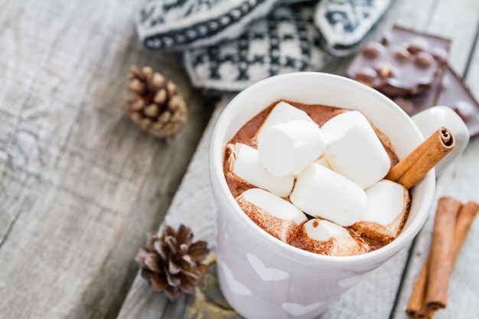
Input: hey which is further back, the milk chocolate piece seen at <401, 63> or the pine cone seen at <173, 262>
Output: The milk chocolate piece.
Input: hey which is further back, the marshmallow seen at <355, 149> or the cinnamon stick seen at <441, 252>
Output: The cinnamon stick.
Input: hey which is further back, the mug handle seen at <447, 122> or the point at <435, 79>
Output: The point at <435, 79>.
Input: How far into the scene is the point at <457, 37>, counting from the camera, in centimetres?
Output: 45.9 cm.
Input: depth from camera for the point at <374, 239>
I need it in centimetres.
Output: 30.8 cm.
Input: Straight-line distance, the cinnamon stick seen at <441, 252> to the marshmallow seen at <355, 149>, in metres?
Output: 0.103 m.
